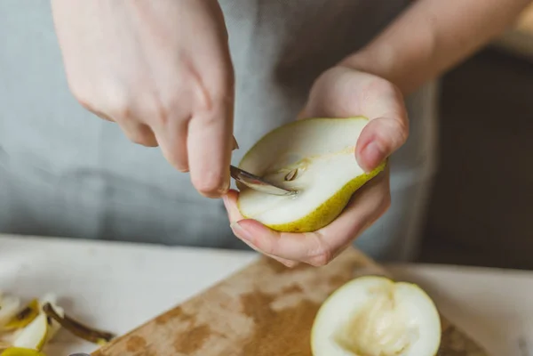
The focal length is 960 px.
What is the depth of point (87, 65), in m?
0.45
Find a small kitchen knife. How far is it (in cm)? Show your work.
Pixel: (258, 182)
Opposite edges: (230, 171), (295, 193)
Size in the image = √((295 - 230)² + (193 - 171)²) = 69 px
Real size ≈ 3.8 cm
Depth = focal length · real size / size in the image = 960 · 3.8 / 69 = 52.9 cm
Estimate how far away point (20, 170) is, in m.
0.66
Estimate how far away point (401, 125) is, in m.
0.51
